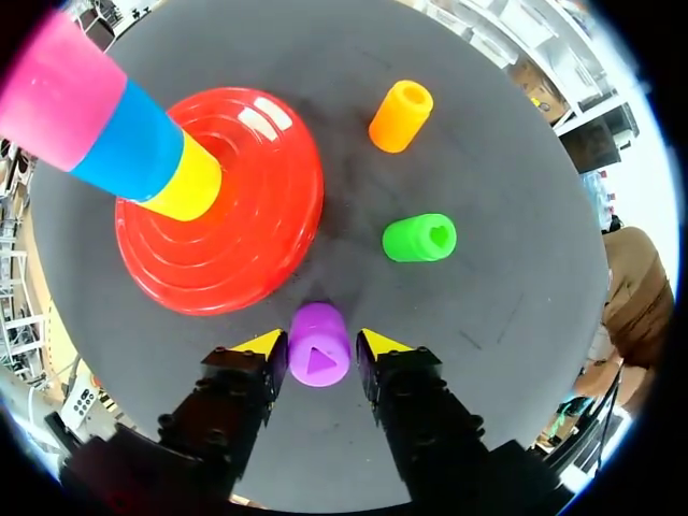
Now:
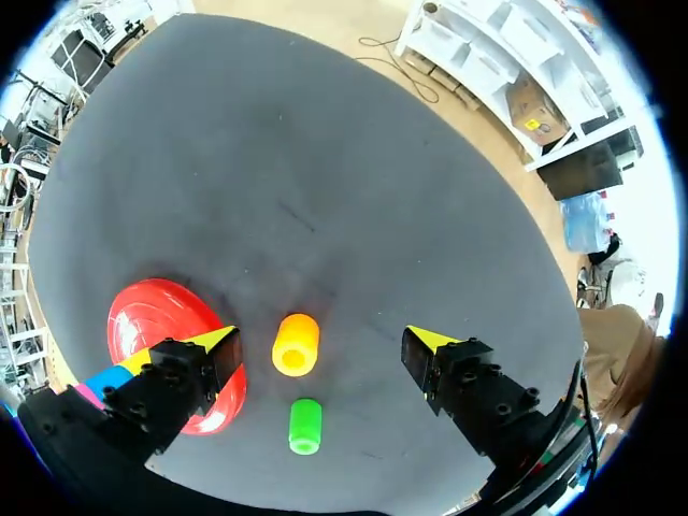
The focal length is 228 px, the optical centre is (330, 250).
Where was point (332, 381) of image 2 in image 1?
[428, 195]
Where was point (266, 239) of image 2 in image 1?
[351, 66]
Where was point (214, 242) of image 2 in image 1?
[299, 66]
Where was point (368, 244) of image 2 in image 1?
[434, 84]
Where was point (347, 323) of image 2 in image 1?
[432, 133]
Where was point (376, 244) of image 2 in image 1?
[440, 86]
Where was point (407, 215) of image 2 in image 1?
[457, 77]
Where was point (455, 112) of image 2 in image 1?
hidden
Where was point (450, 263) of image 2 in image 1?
[497, 117]
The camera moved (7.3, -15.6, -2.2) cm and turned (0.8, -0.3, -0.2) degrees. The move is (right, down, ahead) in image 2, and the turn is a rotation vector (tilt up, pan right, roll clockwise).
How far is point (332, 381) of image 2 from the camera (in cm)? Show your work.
Match in image 1: (428, 195)
Lens distortion: too large to triangulate
Depth by eye: about 18.0 cm
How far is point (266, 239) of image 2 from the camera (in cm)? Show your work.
Match in image 1: (351, 66)
Lens distortion: too large to triangulate
Depth by eye: about 18.1 cm
